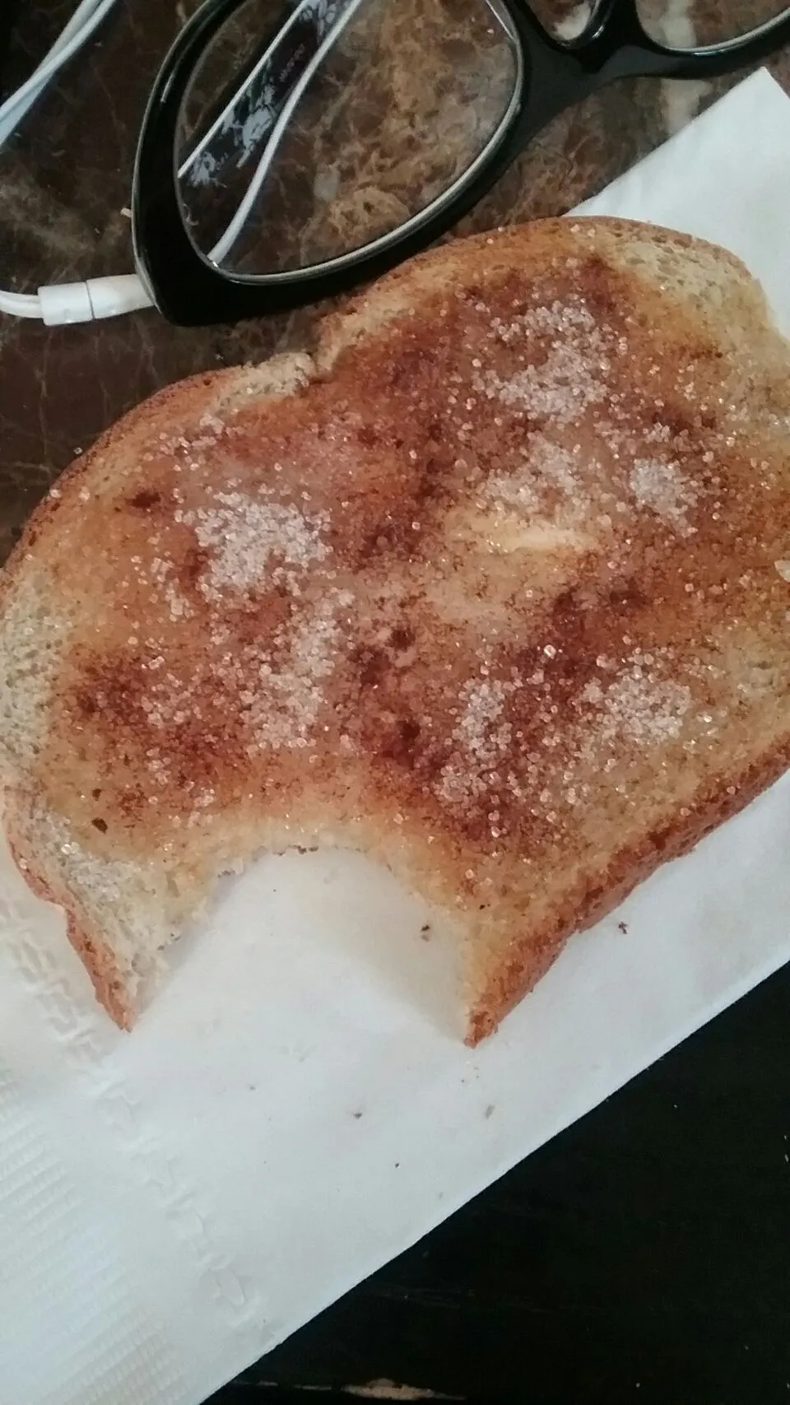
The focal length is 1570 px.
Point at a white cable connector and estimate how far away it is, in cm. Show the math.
Position in the image: (91, 300)
Edge pixels: (39, 306), (145, 291)
Apparent size = √((145 − 39)² + (306 − 291)²) = 107 px
Physical size ≈ 1.6 cm
Distance from the camera = focal length × physical size ÷ apparent size = 1570 × 1.6 ÷ 107 = 23.5 cm
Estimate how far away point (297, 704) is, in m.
0.230
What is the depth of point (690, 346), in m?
0.236
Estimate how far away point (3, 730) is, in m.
0.227
